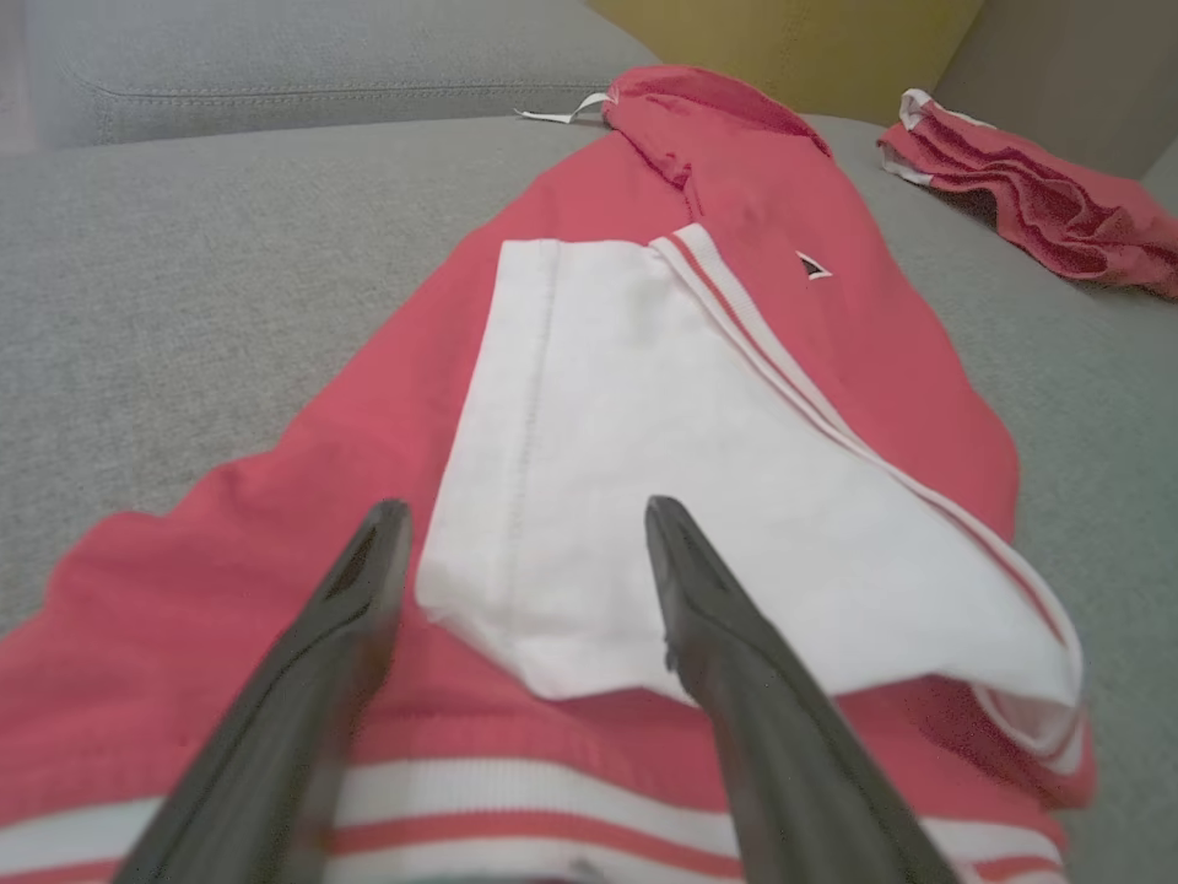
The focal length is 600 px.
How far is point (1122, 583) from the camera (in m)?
0.167
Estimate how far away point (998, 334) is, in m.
0.244
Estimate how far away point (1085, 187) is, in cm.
29.1
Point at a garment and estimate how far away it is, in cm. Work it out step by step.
Position in the image: (1084, 219)
Edges: (1035, 258), (1075, 165)
Size in pixels = sqrt((1075 - 1035)**2 + (258 - 165)**2) = 101 px
True size ~ 4.9 cm
Distance from the camera = focal length * true size / size in pixels = 600 * 4.9 / 101 = 29.1 cm
